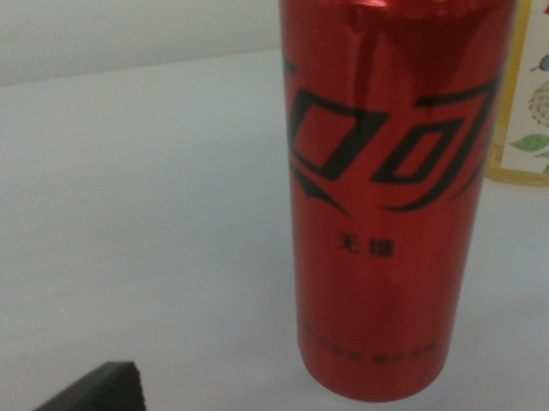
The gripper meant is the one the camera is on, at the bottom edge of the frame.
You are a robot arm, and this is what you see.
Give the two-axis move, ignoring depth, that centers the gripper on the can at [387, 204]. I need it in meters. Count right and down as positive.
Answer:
0.003, -0.025
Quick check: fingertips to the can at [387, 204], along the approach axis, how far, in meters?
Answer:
0.051
